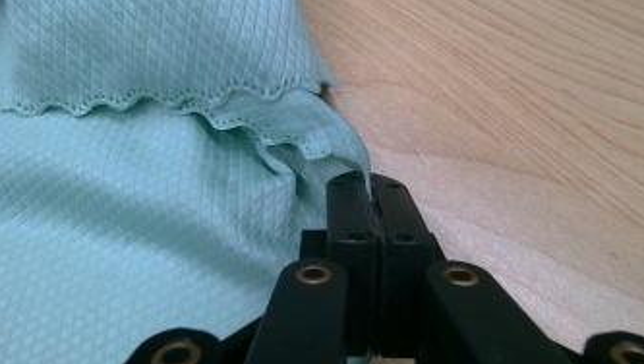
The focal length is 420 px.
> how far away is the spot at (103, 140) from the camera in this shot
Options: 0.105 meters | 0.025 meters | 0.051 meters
0.105 meters
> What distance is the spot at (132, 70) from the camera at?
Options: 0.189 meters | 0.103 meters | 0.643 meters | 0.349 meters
0.103 meters
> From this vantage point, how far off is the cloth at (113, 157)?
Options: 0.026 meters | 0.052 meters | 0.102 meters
0.102 meters
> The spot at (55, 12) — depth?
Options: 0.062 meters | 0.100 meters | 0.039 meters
0.100 meters
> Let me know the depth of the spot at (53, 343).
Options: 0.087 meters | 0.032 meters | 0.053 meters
0.087 meters
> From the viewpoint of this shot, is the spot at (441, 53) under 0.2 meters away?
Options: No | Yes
Yes
